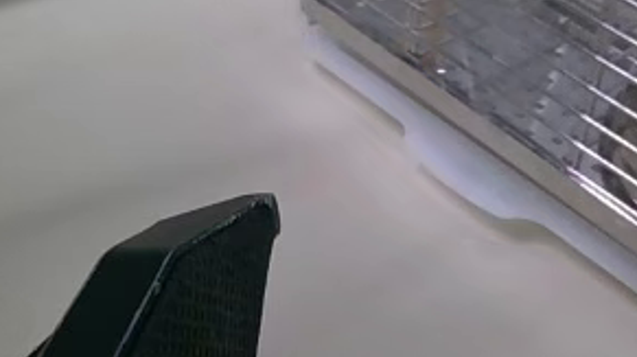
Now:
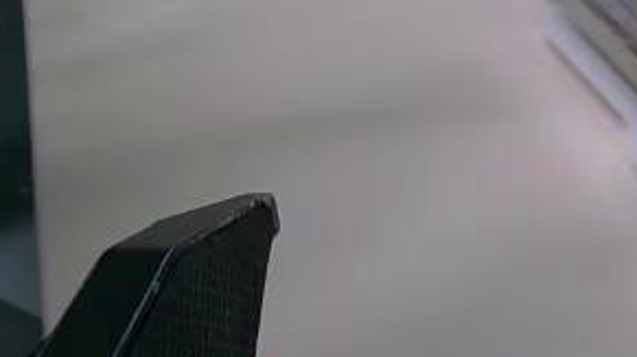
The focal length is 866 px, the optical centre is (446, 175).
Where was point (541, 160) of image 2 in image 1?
[330, 182]
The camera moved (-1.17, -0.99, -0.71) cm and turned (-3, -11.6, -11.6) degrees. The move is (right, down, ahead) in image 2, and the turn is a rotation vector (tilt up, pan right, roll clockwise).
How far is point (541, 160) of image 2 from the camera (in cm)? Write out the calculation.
Match in image 1: (330, 182)
Lens distortion: small
Without the rotation = (330, 182) rotated by (3, 11.6, 11.6) degrees = (510, 131)
Parallax in x = 510 − 541 = -31 px
Pixels from centre = 510 − 446 = 64 px
Depth = (focal length × move right − pixels from centre × move ahead) ÷ parallax = (866 × (-1.17) − 64 × (-0.71)) ÷ (-31) = (-1013.22 − (-45.44)) ÷ (-31) = -967.78 ÷ (-31) = 31.2 cm
